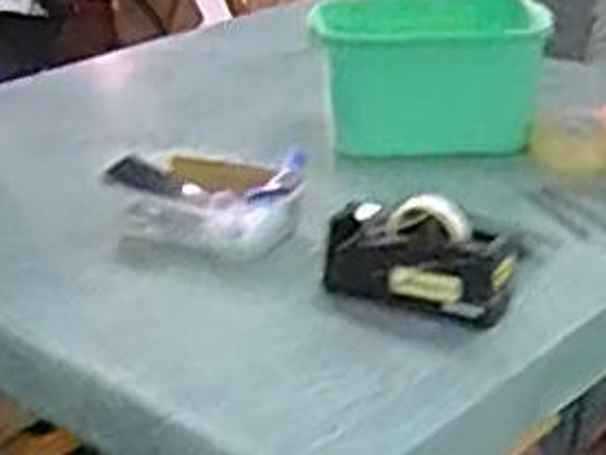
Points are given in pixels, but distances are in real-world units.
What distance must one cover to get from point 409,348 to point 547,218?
487 mm

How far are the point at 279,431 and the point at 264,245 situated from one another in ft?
1.246

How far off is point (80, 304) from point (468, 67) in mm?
680

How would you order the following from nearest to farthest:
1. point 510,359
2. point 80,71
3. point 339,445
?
point 339,445
point 510,359
point 80,71

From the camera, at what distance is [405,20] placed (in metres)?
1.828

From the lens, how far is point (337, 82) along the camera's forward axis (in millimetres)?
1762

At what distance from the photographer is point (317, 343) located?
126.6 cm

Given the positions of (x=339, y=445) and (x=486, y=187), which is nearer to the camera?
(x=339, y=445)

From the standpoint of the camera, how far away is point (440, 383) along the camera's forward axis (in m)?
1.220

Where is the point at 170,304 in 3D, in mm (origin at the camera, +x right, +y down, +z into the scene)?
(-152, 88, 1403)

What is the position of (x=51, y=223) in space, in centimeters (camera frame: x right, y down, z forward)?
(-31.4, -0.5, 152.2)

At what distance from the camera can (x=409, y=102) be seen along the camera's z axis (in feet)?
5.771

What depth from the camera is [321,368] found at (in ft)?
4.047

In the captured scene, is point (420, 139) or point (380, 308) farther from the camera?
point (420, 139)

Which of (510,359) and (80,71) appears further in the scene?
(80,71)

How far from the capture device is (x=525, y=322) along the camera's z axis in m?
1.321

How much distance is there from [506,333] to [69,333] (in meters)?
0.495

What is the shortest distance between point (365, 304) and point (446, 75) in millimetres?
538

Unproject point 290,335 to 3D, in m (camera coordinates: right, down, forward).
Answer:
(-0.013, 0.113, 1.294)

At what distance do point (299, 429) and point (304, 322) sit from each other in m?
0.177

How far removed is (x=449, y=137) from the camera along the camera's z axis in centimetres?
174.5

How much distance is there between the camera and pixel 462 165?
174.5cm

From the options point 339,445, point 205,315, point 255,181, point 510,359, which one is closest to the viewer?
point 339,445
